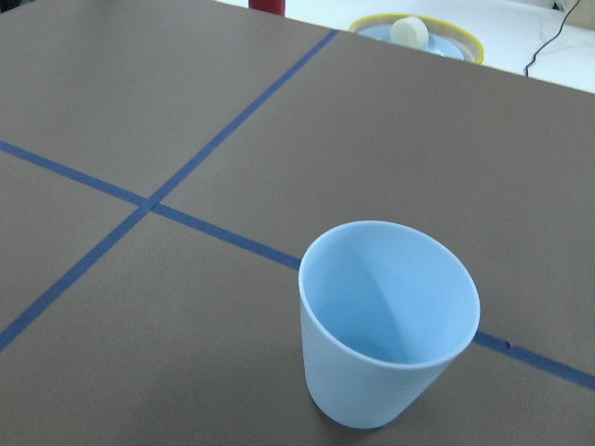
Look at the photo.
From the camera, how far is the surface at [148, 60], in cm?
Looks like 50.7 centimetres.
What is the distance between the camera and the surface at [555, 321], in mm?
Depth: 279 millimetres.
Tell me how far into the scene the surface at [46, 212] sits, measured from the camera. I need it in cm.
Maybe 32.2 centimetres.
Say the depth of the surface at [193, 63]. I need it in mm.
508 millimetres, roughly.
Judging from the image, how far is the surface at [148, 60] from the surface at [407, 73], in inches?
Somewhere around 12.1 inches.
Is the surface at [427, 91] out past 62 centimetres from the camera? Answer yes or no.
no
